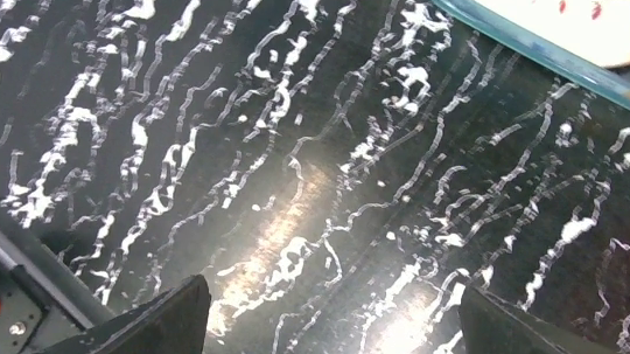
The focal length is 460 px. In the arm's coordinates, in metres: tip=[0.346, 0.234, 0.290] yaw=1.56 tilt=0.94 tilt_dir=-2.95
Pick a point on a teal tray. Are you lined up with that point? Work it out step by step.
Teal tray: pixel (540, 49)
Spot straight below the gripper: (412, 269)
Error right in the image ≈ 0.098 m
Error up in the image ≈ 0.153 m
Image right, in the arm's axes = (cos(yaw), sin(yaw)) = (cos(1.56), sin(1.56)) = (0.011, 1.000)
Image up, in the arm's axes = (-sin(yaw), cos(yaw)) = (-1.000, 0.011)
Move = error right × image right + error up × image up = 0.098 × (0.011, 1.000) + 0.153 × (-1.000, 0.011) = (-0.152, 0.100) m
Target = tip + move = (0.346, 0.234) + (-0.152, 0.100) = (0.194, 0.334) m
Length of the move = √((-0.152)² + 0.100²) = 0.182 m
Lined up (within 0.02 m)? 0.182 ≥ 0.02, so no
